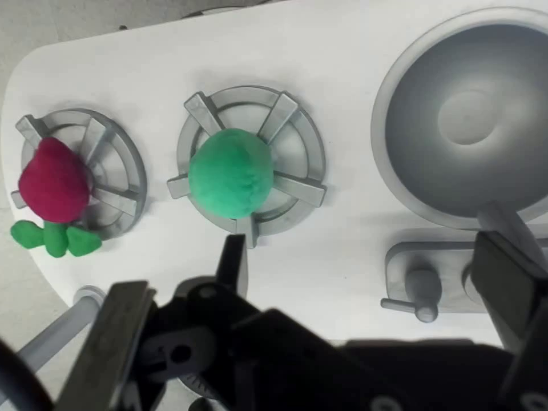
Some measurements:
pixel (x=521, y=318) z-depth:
128 mm.
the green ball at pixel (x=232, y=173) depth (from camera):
309 mm.
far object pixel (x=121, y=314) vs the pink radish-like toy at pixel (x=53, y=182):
The pink radish-like toy at pixel (x=53, y=182).
